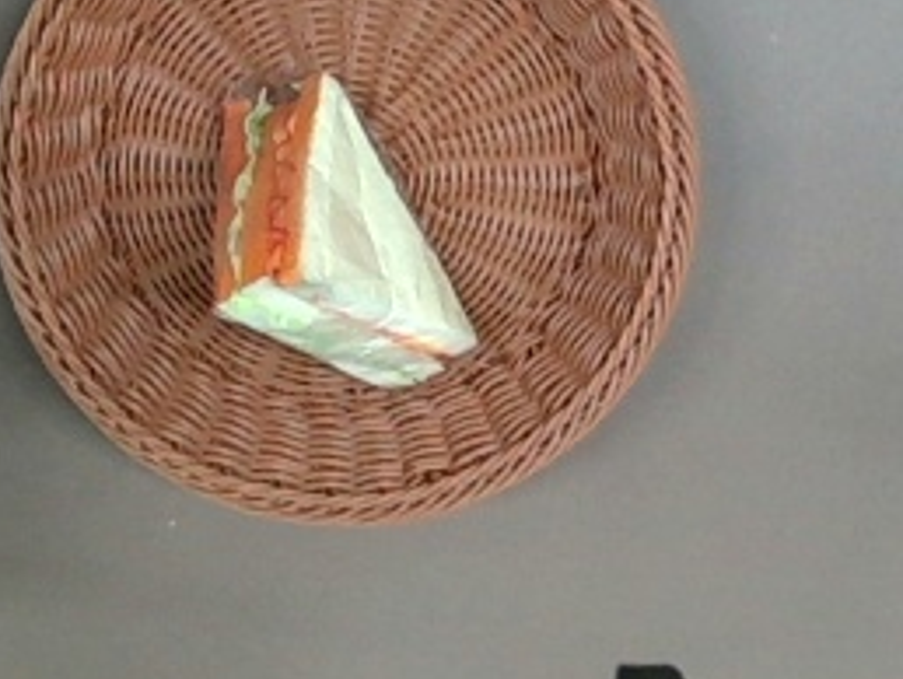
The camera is 24 inches above the table.
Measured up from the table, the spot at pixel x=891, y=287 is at 0 inches.
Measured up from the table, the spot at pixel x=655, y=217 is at 2 inches.
